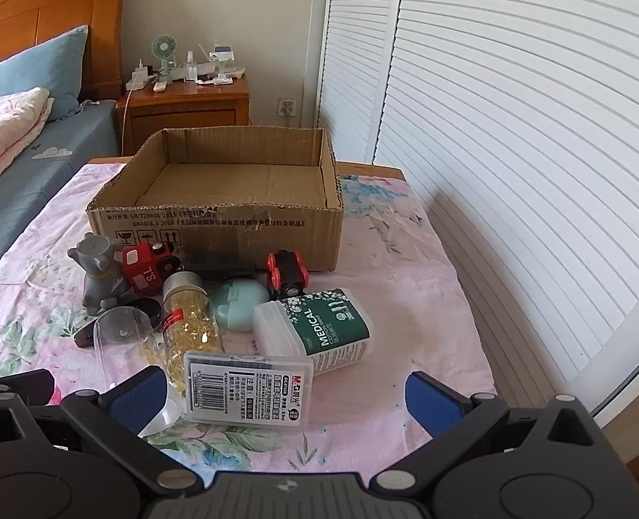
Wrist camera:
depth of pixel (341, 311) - 28.9cm.
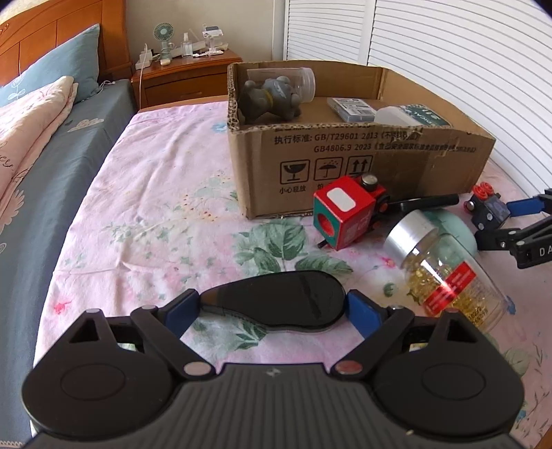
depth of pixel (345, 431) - 3.8cm.
